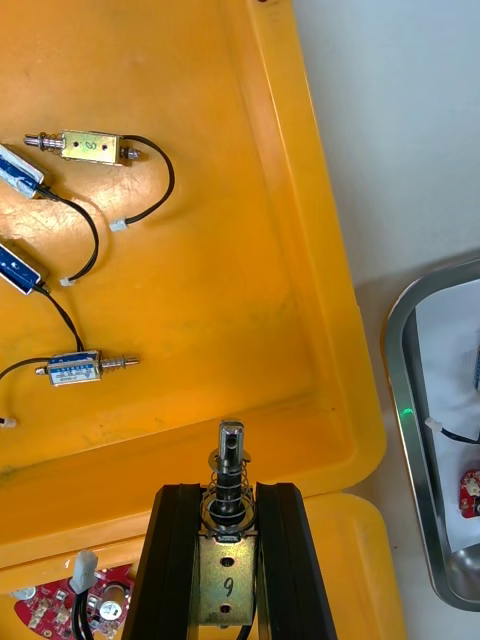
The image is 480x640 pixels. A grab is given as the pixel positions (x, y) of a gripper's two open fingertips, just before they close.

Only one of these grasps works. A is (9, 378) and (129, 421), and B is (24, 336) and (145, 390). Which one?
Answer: B

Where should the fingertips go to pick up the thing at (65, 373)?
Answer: [[86, 334], [94, 389]]

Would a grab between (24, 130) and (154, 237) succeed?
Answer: Yes

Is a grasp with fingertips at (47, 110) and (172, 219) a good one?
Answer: Yes

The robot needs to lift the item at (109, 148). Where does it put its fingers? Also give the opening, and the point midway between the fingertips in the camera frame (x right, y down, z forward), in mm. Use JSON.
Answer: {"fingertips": [[88, 94], [161, 246]], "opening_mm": 84, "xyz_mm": [-56, -73, 209]}

